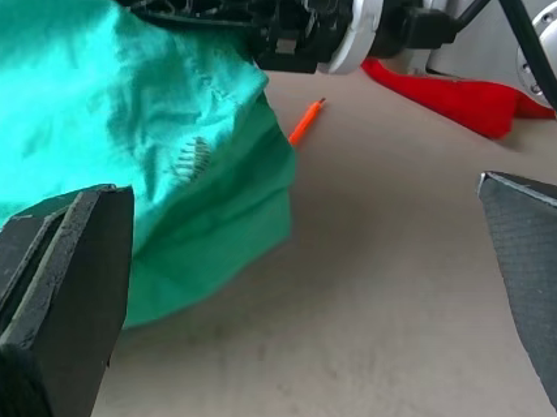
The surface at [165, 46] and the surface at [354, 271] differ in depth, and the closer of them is the surface at [165, 46].
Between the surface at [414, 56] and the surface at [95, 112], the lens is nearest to the surface at [95, 112].
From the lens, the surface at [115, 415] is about 18 centimeters away.
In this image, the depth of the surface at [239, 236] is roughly 21 centimeters.
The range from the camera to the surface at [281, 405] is 20 centimeters.
